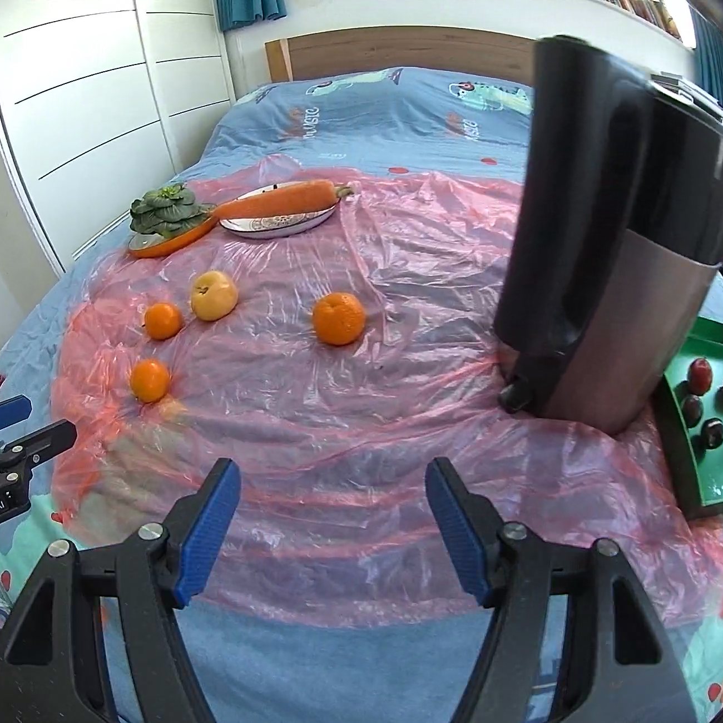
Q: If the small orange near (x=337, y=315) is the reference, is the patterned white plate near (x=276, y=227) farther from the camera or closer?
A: Farther
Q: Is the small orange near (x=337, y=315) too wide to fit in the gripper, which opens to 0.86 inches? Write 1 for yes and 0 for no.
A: 1
